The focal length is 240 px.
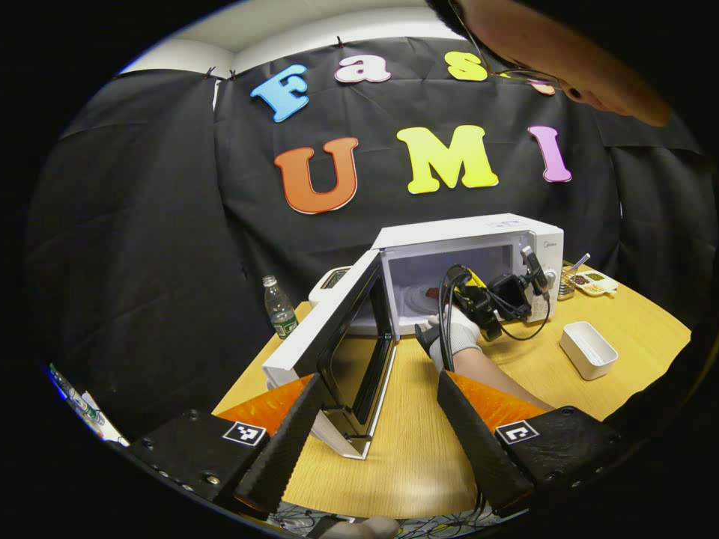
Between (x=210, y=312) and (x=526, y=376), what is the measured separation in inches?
35.87

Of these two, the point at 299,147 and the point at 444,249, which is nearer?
the point at 444,249

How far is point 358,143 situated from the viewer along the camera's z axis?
737mm

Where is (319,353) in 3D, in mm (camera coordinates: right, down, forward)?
(-35, 81, 190)

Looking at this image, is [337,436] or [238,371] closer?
[337,436]

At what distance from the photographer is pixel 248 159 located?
2.426 ft

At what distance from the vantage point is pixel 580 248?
2.238 ft

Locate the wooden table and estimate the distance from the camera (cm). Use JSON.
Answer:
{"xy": [417, 449], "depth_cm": 22.9}

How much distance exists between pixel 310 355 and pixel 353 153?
2.572ft

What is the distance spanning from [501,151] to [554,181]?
0.862 ft

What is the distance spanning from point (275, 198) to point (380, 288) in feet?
1.93

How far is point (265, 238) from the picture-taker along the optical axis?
82.3 centimetres

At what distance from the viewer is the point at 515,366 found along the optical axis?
0.33 meters

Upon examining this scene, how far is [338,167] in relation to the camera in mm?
763

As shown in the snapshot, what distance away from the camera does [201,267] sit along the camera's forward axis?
0.69 m

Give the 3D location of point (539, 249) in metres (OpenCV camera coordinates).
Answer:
(0.339, -0.045, 0.359)

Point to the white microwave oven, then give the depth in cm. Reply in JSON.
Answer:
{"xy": [466, 232], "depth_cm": 44.1}

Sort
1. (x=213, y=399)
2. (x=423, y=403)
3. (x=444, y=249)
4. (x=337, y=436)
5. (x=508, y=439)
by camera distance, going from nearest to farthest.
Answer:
(x=508, y=439) < (x=337, y=436) < (x=423, y=403) < (x=444, y=249) < (x=213, y=399)

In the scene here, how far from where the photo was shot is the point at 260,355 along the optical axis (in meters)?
0.54
